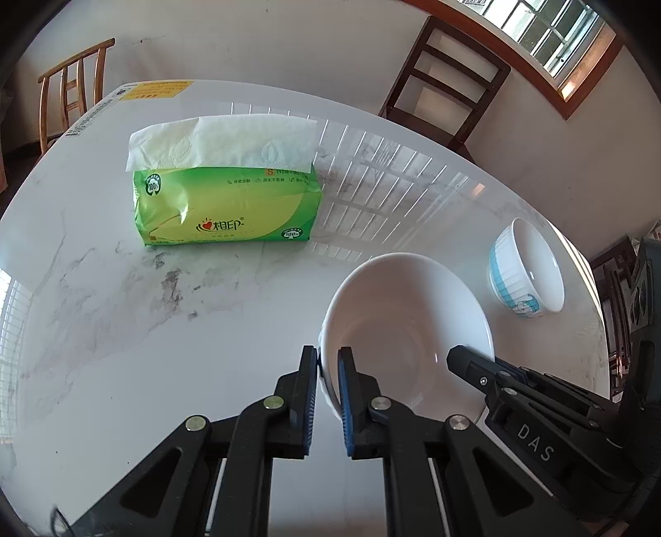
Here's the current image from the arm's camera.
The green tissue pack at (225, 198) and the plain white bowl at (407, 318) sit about 14 cm from each other.
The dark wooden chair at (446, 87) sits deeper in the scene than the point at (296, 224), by 43 cm.
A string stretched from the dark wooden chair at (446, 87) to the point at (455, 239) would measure 77 cm.
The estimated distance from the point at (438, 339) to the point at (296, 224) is 13 cm.
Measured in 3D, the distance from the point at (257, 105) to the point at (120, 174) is 20 cm.
